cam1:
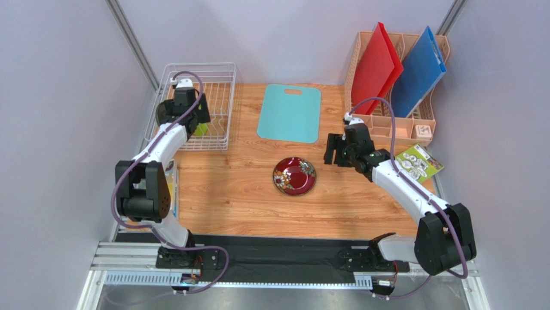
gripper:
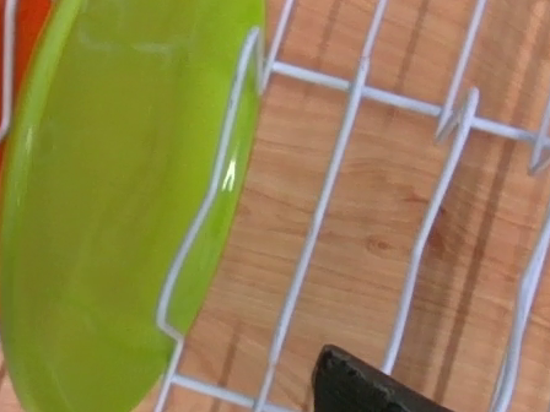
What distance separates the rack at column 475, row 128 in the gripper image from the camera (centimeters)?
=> Approx. 31.2 cm
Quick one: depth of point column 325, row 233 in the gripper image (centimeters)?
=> Approx. 29.8 cm
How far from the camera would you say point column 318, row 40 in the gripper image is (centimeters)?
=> Approx. 30.9 cm
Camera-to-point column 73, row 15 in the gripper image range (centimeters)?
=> Approx. 14.7 cm
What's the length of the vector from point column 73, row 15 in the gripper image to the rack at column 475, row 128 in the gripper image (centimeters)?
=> Approx. 19.6 cm
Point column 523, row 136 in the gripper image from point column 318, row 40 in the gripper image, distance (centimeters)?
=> Approx. 8.0 cm
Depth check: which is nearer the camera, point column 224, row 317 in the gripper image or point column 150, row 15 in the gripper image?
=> Point column 150, row 15 in the gripper image
